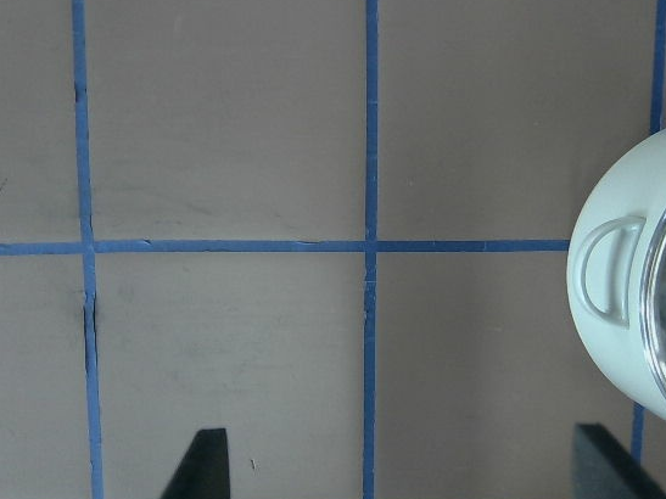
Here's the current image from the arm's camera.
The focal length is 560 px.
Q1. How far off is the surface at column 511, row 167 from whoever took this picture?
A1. 0.469 metres.

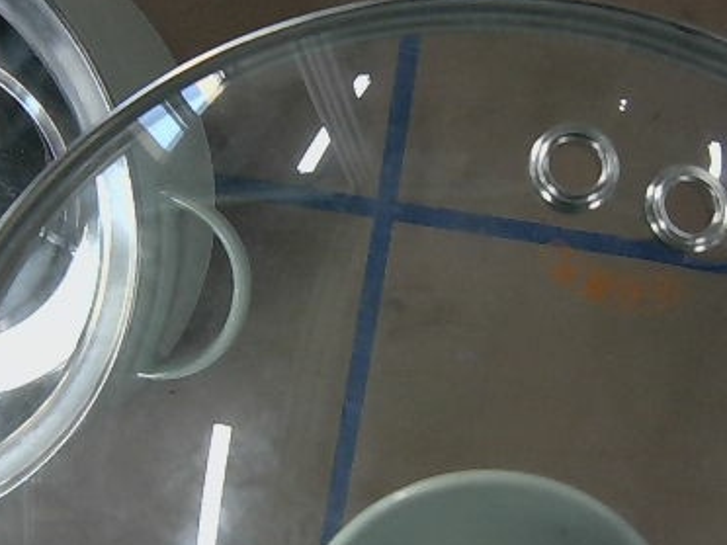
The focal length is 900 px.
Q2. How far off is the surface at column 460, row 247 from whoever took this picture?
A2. 0.410 metres.

